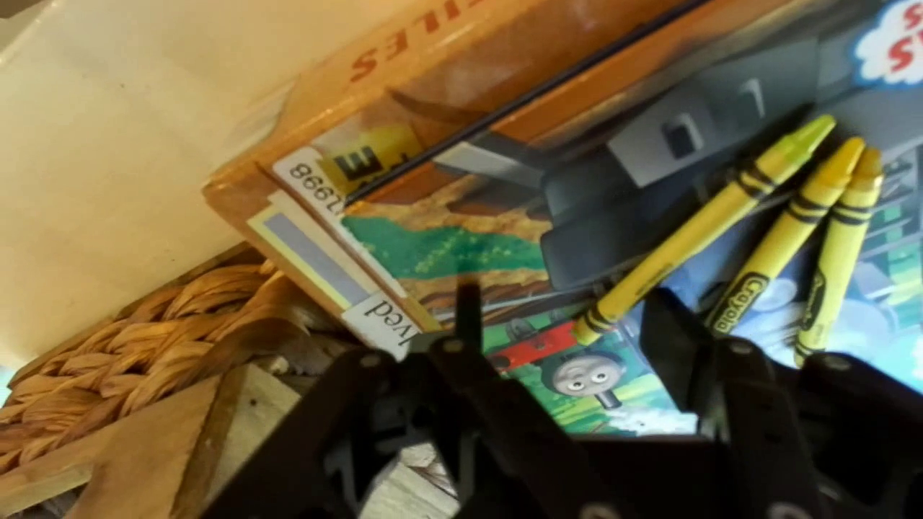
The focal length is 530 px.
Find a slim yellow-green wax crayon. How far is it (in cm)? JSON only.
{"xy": [780, 161], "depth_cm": 13.0}
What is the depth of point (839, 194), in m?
0.136
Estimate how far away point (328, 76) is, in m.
0.149
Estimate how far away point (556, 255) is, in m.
0.156
